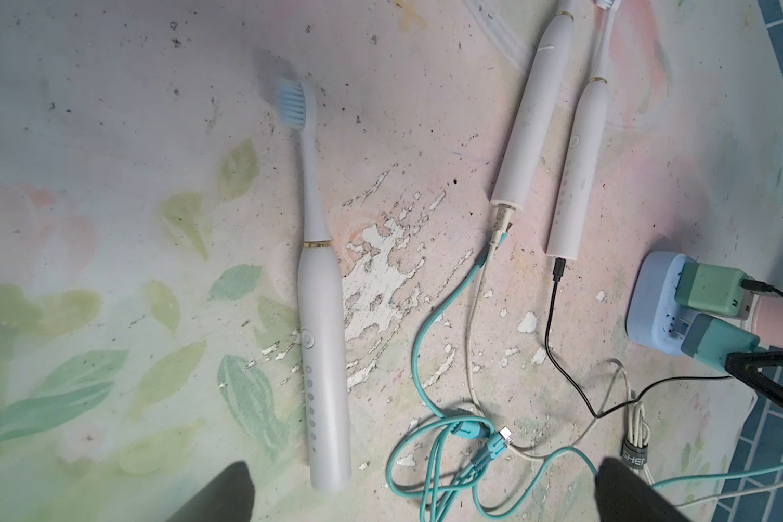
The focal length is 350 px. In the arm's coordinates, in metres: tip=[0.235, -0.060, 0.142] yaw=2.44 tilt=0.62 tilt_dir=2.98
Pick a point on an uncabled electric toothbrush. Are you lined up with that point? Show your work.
Uncabled electric toothbrush: pixel (322, 365)
Spot straight below the gripper: (314, 335)
Offset right in the picture ≈ 0.002 m
Offset up in the picture ≈ -0.017 m
Picture right, in the arm's axes = (cos(yaw), sin(yaw)) = (cos(2.44), sin(2.44)) = (-0.764, 0.645)
Picture up, in the arm's axes = (-sin(yaw), cos(yaw)) = (-0.645, -0.764)
Move = offset right × picture right + offset up × picture up = 0.002 × (-0.764, 0.645) + (-0.017) × (-0.645, -0.764) = (0.009, 0.014) m
Target = tip + move = (0.235, -0.060) + (0.009, 0.014) = (0.244, -0.046) m
Length of the move = √(0.009² + 0.014²) = 0.017 m
Lined up (within 0.02 m)? 0.017 < 0.02, so yes
